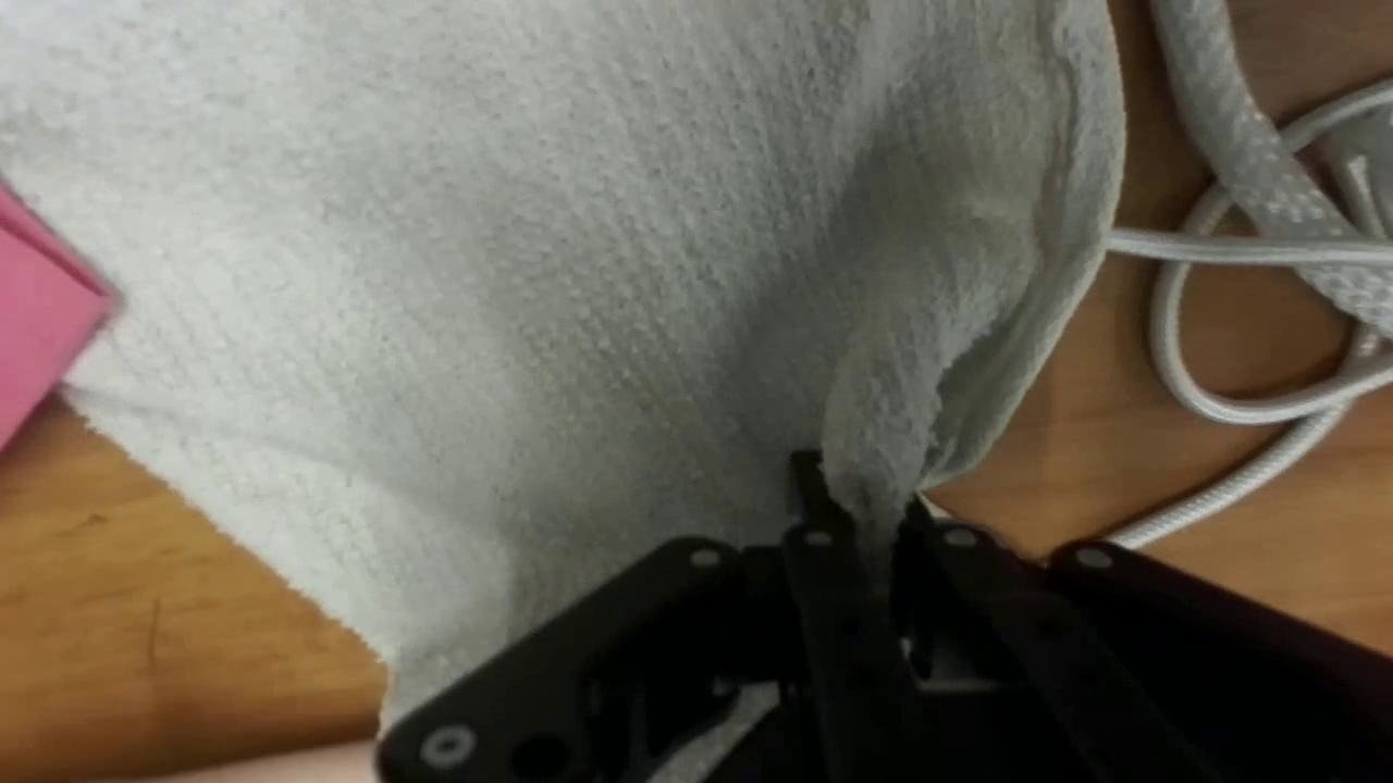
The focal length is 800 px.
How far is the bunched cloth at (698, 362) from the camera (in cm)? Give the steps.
Real size: about 20.7 cm
Endpoints: (76, 362), (1044, 362)
Size in the image = 1044 - 76 = 968 px
Distance = focal length * real size / size in the image = 800 * 20.7 / 968 = 17.1 cm
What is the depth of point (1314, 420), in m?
0.208
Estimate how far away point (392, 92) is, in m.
0.163
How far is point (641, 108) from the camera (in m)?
0.167
